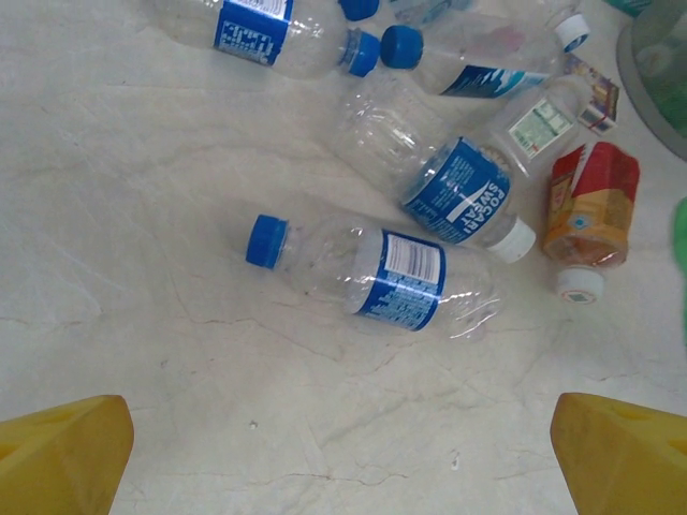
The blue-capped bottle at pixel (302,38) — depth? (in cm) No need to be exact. 28
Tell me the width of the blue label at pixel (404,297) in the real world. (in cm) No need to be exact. 4
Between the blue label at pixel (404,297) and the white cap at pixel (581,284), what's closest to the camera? blue label
